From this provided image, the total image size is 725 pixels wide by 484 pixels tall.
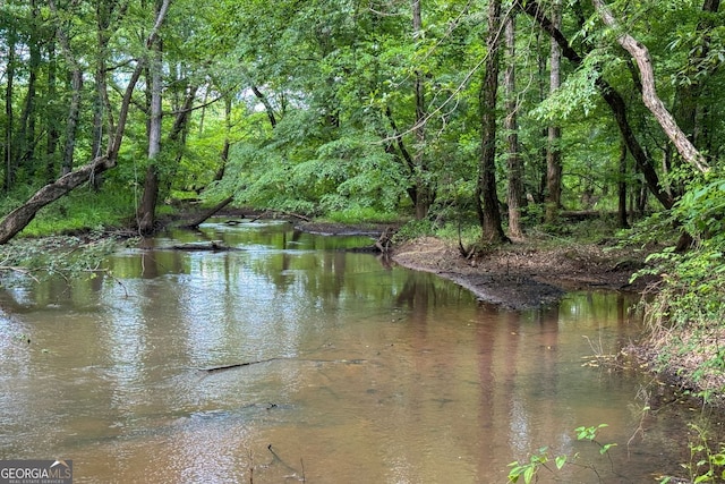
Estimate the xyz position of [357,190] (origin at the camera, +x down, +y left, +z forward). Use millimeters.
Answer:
(-1377, 138, 16484)

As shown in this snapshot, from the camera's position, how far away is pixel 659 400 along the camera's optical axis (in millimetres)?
5594

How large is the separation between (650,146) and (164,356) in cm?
1260

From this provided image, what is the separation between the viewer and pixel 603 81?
1084 centimetres

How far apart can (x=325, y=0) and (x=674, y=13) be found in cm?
806

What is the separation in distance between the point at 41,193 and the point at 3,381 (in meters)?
4.36

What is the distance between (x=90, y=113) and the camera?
23297mm

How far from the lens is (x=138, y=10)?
15.4 meters

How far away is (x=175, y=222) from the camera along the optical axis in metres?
24.6

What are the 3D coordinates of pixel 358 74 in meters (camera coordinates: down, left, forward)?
(-4.57, 0.11, 16.64)

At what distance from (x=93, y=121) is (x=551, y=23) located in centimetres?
1864

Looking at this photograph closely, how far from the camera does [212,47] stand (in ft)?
64.4

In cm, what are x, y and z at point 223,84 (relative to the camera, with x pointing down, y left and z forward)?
(-508, 448, 1970)

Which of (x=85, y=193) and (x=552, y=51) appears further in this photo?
(x=85, y=193)

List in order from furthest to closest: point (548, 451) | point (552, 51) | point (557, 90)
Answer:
point (552, 51), point (557, 90), point (548, 451)

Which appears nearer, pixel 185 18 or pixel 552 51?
pixel 552 51

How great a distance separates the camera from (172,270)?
44.2 feet

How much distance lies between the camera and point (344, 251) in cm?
1780

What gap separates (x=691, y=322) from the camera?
6.41m

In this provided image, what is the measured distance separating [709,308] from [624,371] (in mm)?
1305

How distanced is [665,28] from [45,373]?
1223cm

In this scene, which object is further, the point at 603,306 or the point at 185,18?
the point at 185,18

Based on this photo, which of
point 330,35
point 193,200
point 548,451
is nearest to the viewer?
point 548,451
